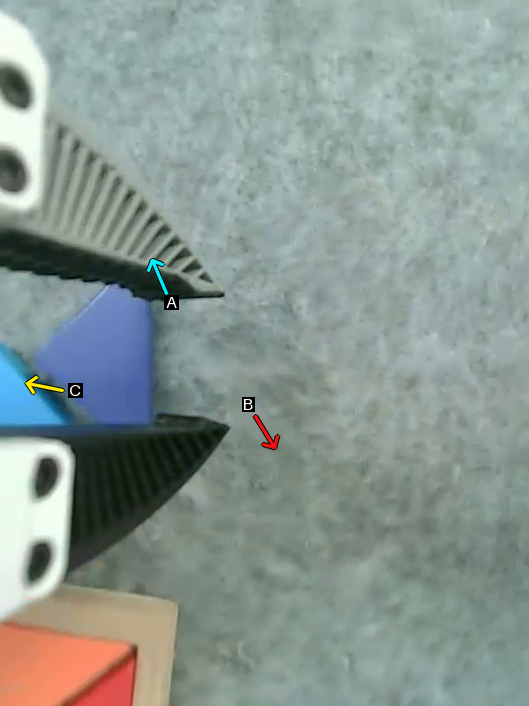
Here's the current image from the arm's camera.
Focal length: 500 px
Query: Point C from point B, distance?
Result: 7.8 centimetres
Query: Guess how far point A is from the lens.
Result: 10.2 centimetres
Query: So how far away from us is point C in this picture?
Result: 15.1 centimetres
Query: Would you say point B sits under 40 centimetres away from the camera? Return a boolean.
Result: true
